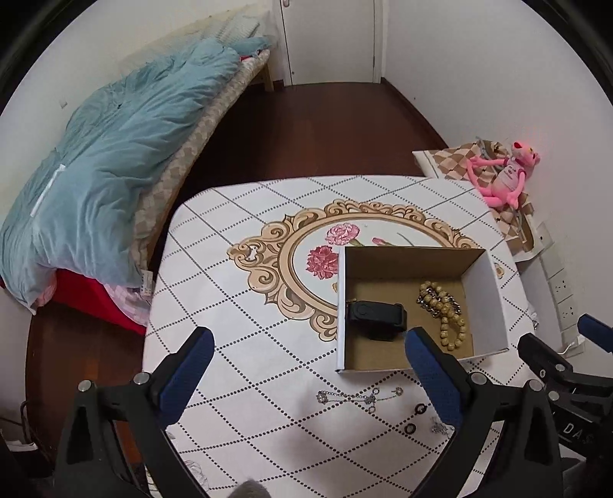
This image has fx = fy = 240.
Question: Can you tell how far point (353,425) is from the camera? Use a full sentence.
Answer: Point (353,425) has a depth from the camera of 203 millimetres.

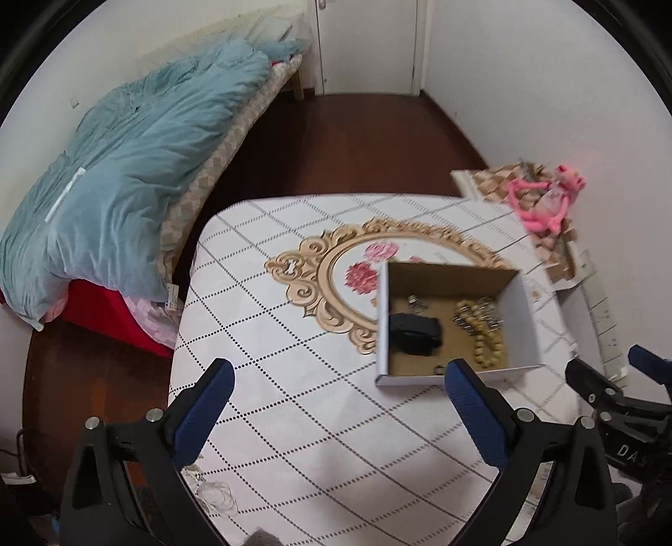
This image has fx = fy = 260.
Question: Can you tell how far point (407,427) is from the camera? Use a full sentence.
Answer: Point (407,427) has a depth from the camera of 243 millimetres.

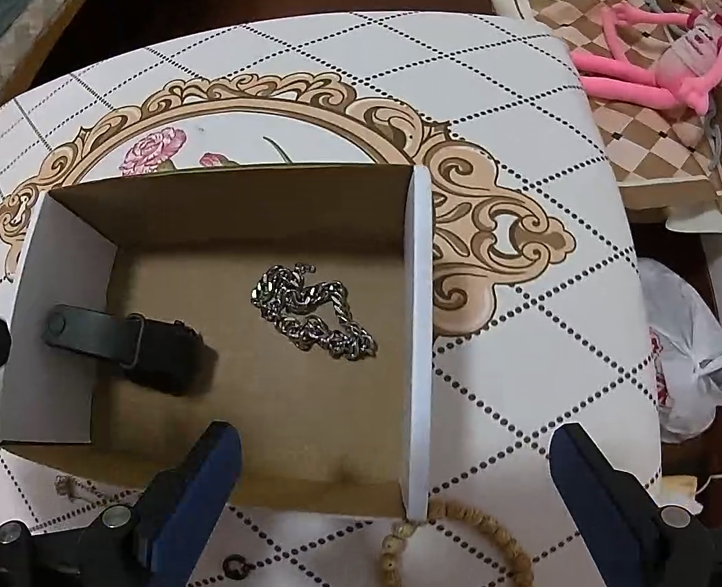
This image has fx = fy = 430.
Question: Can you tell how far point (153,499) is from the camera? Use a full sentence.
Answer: Point (153,499) has a depth from the camera of 75 millimetres.

